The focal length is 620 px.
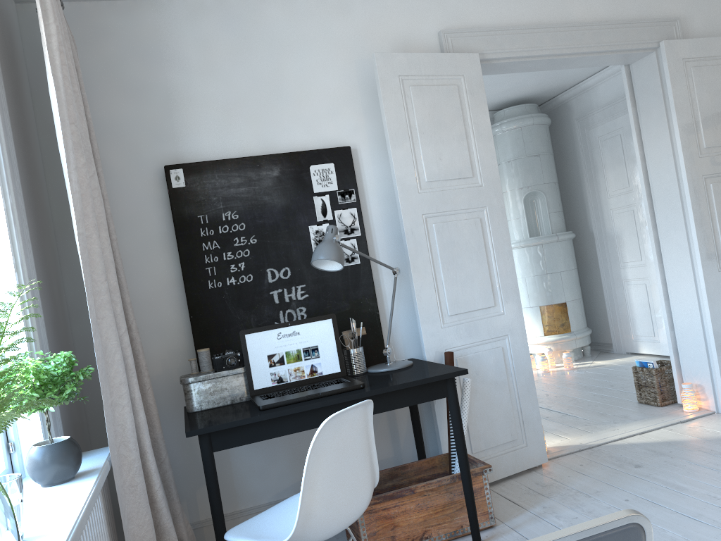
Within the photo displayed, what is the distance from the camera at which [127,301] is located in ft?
8.83

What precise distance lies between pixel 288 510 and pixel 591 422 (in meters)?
2.68

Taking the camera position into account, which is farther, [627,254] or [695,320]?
[627,254]

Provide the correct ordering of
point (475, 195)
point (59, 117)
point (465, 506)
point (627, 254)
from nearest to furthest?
point (59, 117), point (465, 506), point (475, 195), point (627, 254)

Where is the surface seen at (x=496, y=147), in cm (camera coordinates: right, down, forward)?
(145, -144, 669)

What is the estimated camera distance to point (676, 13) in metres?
3.99

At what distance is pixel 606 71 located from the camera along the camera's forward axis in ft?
19.6

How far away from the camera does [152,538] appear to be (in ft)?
7.41

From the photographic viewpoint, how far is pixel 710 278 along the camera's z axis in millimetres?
3863

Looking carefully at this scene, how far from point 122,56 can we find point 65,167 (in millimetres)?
1047

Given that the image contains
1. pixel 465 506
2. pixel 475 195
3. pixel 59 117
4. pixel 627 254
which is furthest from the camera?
pixel 627 254

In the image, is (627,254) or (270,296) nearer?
(270,296)

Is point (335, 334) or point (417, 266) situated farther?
point (417, 266)

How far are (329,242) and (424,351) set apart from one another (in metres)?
0.84

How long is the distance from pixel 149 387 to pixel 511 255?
6.63ft

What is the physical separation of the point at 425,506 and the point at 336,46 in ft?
7.75

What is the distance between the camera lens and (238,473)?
3100mm

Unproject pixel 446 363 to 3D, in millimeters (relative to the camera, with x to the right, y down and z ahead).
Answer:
(438, 415, 3196)

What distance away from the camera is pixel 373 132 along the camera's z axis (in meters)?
3.38

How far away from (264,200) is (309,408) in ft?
3.89

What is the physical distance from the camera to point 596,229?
6.54m

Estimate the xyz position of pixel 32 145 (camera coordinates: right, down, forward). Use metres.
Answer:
(-1.44, -0.60, 2.73)

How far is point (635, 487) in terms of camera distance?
2.99 metres
